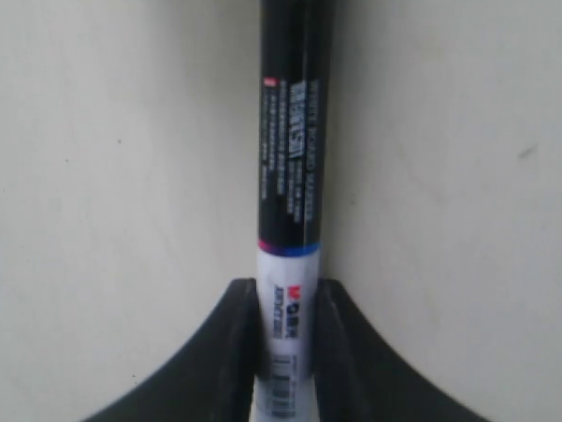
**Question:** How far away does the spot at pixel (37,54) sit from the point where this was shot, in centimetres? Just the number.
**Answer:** 13.4

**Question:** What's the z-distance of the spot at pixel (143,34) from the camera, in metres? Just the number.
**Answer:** 0.117

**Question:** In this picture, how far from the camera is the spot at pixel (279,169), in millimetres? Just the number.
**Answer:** 85

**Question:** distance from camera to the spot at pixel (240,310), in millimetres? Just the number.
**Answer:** 98

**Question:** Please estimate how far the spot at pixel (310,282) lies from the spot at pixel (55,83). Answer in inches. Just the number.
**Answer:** 3.8

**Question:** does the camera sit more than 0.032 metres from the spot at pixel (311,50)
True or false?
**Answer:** true

